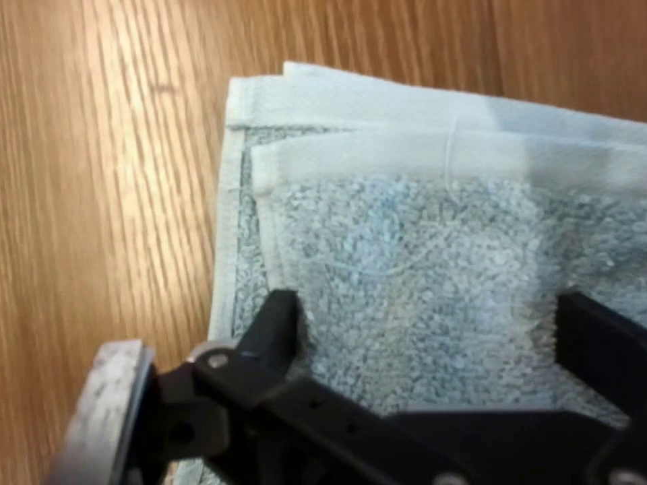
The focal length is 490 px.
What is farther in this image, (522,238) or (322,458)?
(522,238)

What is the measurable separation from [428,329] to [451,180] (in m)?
0.045

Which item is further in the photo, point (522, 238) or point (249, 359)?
point (522, 238)

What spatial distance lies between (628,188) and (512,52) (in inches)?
2.22

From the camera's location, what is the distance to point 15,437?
0.168 m

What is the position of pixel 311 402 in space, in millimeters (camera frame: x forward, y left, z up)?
(89, 2, -29)

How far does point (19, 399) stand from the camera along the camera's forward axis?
16.8cm

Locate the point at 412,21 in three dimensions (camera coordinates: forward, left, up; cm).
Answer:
(15.8, -2.9, 7.1)

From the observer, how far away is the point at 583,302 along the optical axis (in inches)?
5.24

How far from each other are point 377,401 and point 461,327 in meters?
0.033

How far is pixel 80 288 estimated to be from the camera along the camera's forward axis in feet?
0.542

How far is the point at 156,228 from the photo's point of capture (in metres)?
0.164

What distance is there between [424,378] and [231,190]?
8.1 cm

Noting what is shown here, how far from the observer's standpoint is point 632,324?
0.119 meters

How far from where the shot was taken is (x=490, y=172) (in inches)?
5.61

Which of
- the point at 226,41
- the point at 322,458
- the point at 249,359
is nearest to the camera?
the point at 322,458

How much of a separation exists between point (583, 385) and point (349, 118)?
0.343 feet

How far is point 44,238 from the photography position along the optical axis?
0.165 m

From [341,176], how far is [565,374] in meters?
0.088

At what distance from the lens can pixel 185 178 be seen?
0.163 m

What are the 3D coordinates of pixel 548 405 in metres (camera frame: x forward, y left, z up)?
(0.142, -0.066, -0.048)

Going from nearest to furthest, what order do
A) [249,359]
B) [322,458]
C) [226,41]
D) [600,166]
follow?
[322,458] < [249,359] < [600,166] < [226,41]

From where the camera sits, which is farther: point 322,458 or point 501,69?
point 501,69
